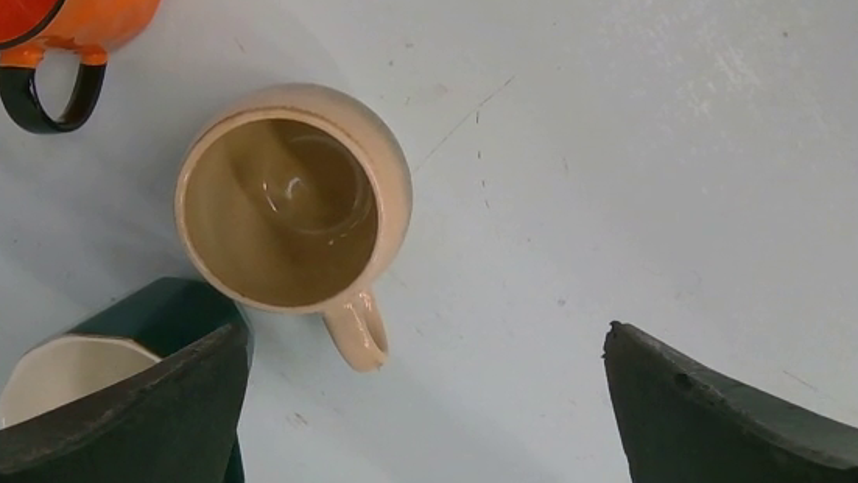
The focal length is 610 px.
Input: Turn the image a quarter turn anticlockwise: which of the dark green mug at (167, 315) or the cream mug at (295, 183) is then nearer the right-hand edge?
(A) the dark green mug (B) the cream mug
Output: A
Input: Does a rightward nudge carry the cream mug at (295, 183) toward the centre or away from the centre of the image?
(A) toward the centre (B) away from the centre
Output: A
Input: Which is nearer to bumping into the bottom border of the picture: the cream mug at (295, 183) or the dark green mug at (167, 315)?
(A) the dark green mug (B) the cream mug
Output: A
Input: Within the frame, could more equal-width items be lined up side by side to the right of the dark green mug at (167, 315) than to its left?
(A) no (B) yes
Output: B
